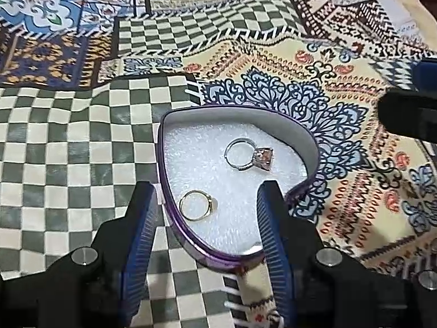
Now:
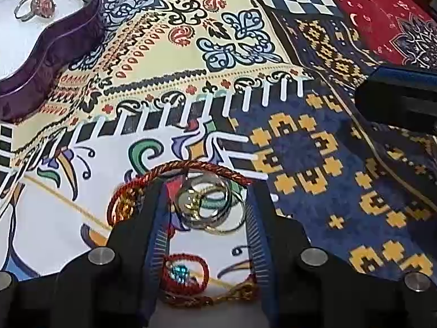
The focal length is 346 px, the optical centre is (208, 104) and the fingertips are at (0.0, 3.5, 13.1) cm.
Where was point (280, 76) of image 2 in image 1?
out of view
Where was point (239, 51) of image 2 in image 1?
[427, 211]
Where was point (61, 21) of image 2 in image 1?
[299, 187]
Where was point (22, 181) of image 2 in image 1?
out of view
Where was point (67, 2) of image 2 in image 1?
[283, 153]
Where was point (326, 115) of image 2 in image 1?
out of view
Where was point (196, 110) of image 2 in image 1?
[412, 272]
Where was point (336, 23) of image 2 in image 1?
out of view
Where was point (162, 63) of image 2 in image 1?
[386, 231]
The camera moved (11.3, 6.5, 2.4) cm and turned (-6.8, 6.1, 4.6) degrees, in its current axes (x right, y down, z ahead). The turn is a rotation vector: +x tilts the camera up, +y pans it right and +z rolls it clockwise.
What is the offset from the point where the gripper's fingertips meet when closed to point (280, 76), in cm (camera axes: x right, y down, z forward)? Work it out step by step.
In image 1: out of view, so can't triangulate
Depth ≈ 17.4 cm
Right of the camera = (x − centre x) × depth ÷ focal length = (280 − 208) × 17.4 ÷ 346 = 3.6 cm
Down from the camera = (y − centre y) × depth ÷ focal length = (76 − 104) × 17.4 ÷ 346 = -1.4 cm
Offset = (right, down, depth) − fingertips = (3.6, -1.4, 17.4) − (0.0, 3.5, 13.1) = (3.6, -4.9, 4.3) cm
Between the fingers? no
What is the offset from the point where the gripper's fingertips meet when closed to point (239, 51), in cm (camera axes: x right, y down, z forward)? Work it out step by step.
In image 1: (427, 211)
Lens distortion: too large to triangulate
Depth ≈ 18.9 cm
Right of the camera = (x − centre x) × depth ÷ focal length = (239 − 208) × 18.9 ÷ 346 = 1.7 cm
Down from the camera = (y − centre y) × depth ÷ focal length = (51 − 104) × 18.9 ÷ 346 = -2.9 cm
Offset = (right, down, depth) − fingertips = (1.7, -2.9, 18.9) − (0.0, 3.5, 13.1) = (1.7, -6.4, 5.8) cm
Between the fingers? no
